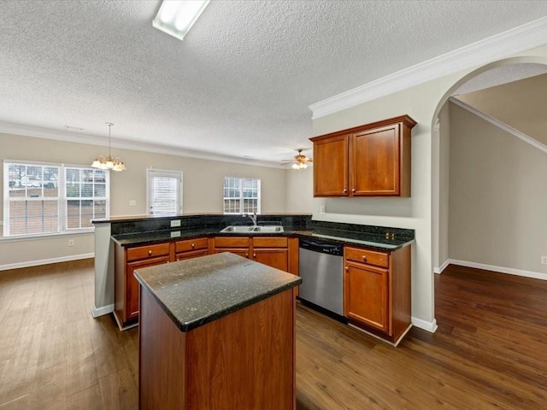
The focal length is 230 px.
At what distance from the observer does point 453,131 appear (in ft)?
15.2

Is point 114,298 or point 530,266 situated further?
point 530,266

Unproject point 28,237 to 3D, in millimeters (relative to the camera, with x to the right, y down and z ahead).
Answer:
(-4766, 640, 4453)

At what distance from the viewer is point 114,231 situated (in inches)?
109

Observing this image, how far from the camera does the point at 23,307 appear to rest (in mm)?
2820

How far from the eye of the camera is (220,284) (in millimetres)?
1245

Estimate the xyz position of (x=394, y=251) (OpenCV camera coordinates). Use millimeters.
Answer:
(1119, 431, 2117)

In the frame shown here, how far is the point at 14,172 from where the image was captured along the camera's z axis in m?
4.36

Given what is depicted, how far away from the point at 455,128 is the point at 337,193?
12.0 feet

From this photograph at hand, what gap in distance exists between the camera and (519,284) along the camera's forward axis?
352 cm

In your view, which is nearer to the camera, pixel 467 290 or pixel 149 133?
pixel 467 290

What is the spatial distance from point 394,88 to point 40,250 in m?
6.74

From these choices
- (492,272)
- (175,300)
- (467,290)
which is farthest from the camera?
(492,272)

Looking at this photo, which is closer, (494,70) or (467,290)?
(494,70)

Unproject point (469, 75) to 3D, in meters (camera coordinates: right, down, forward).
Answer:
(1.84, -1.22, 2.15)

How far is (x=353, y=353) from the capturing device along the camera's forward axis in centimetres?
202

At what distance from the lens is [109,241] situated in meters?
2.72

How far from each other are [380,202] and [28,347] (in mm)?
3809

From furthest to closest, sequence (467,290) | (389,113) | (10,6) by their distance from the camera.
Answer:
(467,290) → (389,113) → (10,6)

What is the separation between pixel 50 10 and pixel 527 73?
446 centimetres

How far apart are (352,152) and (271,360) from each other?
7.31 ft

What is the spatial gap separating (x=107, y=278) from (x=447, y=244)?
5.81 m

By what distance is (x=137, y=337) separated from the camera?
7.56ft
